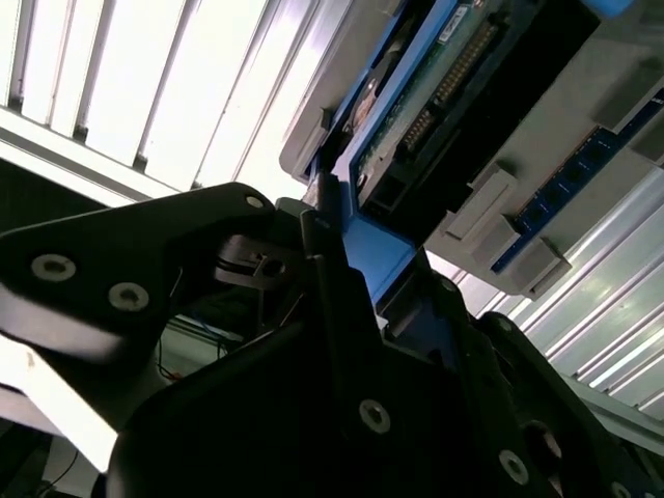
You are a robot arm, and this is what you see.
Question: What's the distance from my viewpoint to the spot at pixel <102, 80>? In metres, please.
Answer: 0.245

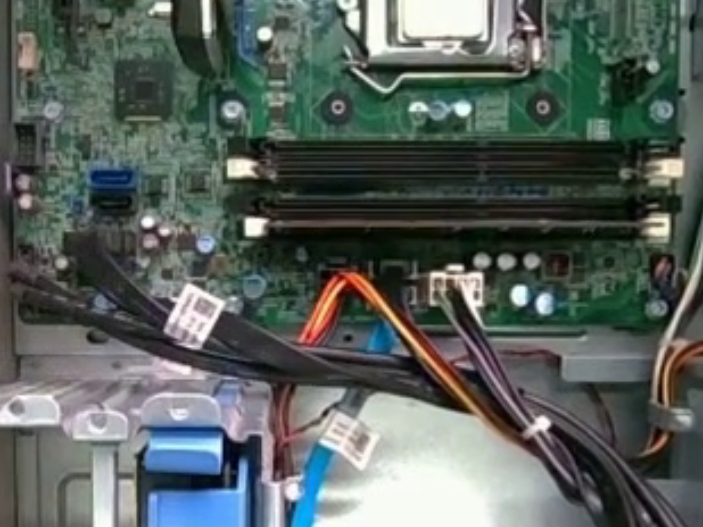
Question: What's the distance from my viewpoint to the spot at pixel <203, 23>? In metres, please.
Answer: 0.270

